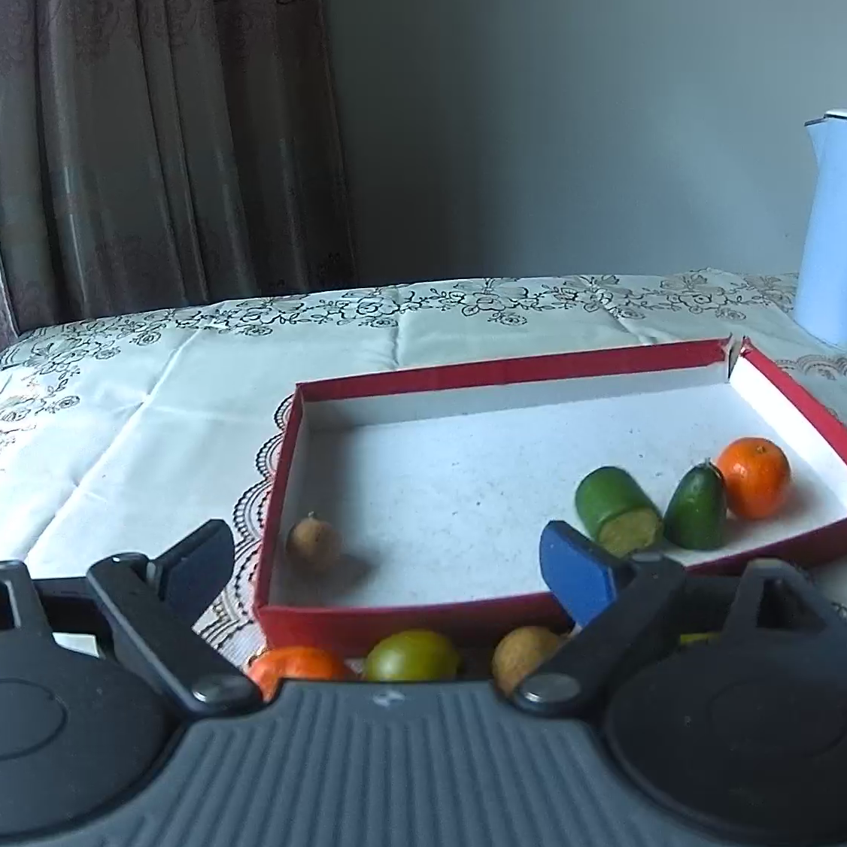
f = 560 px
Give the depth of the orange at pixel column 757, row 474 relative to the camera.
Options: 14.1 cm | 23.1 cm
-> 23.1 cm
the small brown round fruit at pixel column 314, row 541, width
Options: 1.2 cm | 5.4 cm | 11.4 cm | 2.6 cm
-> 2.6 cm
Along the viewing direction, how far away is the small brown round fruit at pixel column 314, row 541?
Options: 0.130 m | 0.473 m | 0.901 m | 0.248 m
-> 0.248 m
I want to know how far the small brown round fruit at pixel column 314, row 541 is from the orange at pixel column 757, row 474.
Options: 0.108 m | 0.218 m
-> 0.218 m
